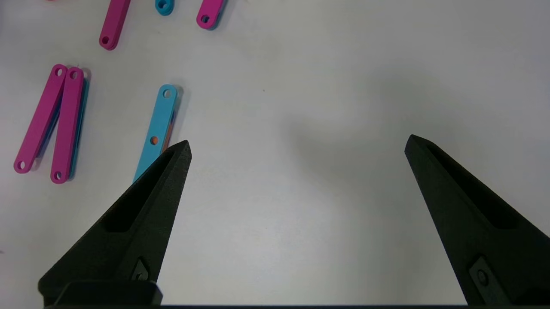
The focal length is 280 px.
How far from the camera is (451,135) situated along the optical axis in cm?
25.2

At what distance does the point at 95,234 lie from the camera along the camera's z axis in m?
0.074

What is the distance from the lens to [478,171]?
0.809 feet

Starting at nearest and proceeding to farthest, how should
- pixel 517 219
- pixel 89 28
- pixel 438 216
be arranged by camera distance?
pixel 517 219, pixel 438 216, pixel 89 28

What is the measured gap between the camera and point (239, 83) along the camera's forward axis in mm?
287

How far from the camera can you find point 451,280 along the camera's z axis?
24.1 cm

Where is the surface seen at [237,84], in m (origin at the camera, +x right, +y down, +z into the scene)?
(-0.040, -0.076, 0.287)

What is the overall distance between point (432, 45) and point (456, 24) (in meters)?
0.030

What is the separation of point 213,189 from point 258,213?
5.2 cm

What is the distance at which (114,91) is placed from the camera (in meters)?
0.310

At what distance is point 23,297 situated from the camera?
0.307 metres

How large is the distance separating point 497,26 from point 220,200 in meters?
0.307

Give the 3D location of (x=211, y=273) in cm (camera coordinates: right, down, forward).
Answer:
(-6.5, 11.4, 27.5)

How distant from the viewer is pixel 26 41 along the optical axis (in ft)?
1.092

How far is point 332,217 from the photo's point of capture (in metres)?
0.262

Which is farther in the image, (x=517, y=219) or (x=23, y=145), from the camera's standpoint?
(x=23, y=145)

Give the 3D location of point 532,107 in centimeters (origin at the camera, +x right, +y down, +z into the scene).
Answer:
(22.5, -4.5, 24.5)

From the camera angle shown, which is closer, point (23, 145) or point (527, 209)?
point (527, 209)

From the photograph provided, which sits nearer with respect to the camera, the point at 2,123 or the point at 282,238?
the point at 282,238

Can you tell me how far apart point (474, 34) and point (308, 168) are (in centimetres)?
19.8

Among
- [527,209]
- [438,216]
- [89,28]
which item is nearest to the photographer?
[438,216]

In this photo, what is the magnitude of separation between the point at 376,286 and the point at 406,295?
0.026 m

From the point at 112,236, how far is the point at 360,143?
22.9 cm
